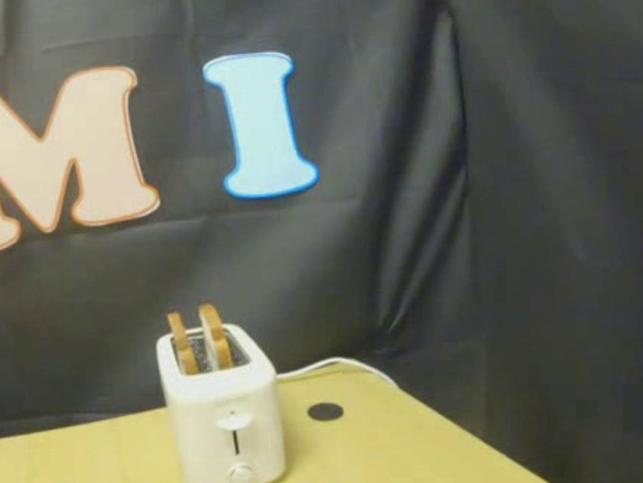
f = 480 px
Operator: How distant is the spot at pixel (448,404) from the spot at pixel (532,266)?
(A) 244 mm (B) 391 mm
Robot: (B)
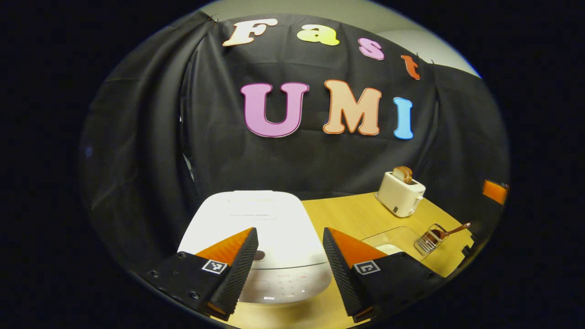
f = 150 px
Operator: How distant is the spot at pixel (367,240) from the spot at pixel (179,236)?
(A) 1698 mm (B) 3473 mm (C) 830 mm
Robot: (C)
